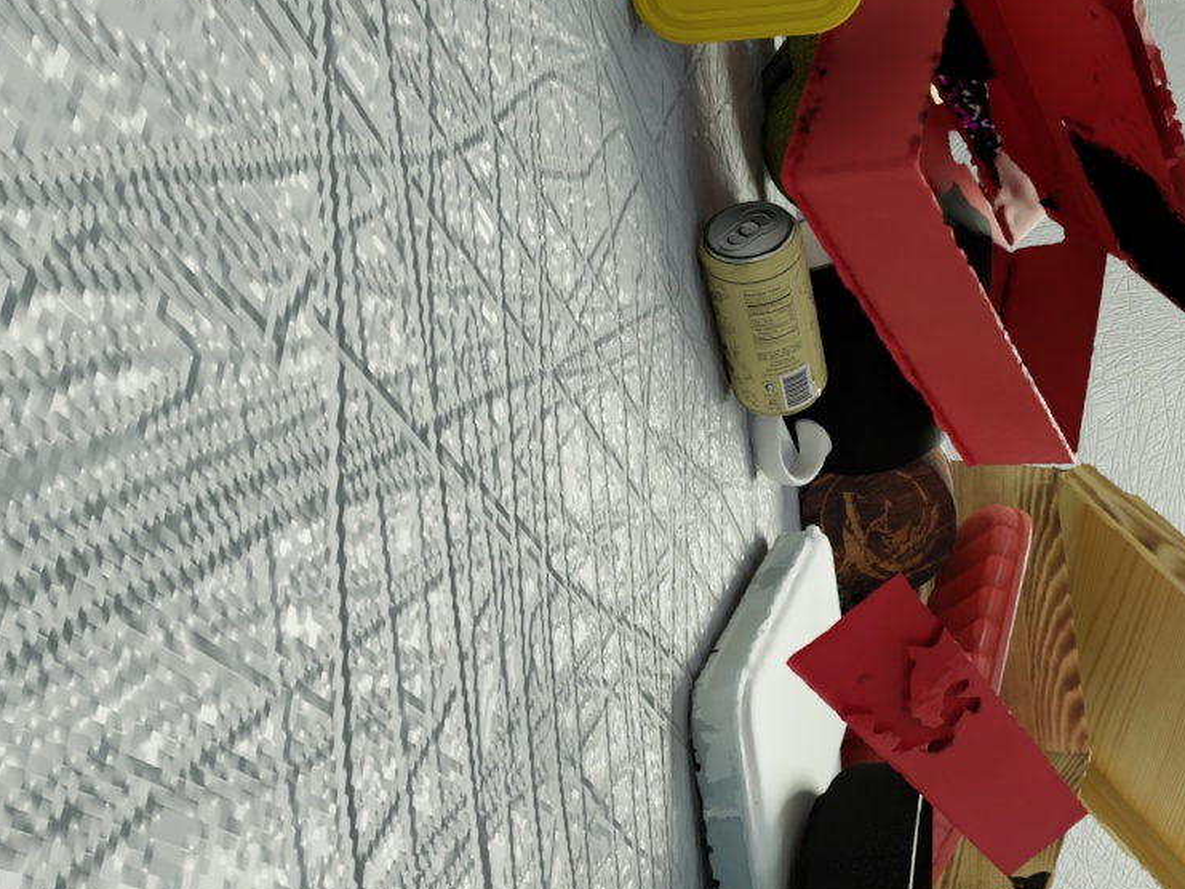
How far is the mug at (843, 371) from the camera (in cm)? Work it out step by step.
Edge pixels: (802, 225), (800, 487)
Physical size ~ 11.6 cm
Size in the image = sqrt((802 - 800)**2 + (487 - 225)**2) = 262 px
Focal length ~ 1470 px
Depth = focal length * physical size / size in the image = 1470 * 11.6 / 262 = 65.1 cm
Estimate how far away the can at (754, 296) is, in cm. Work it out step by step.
Edge pixels: (739, 203), (785, 416)
Physical size ~ 8.3 cm
Size in the image = sqrt((785 - 739)**2 + (416 - 203)**2) = 218 px
Depth = focal length * physical size / size in the image = 1470 * 8.3 / 218 = 56.0 cm
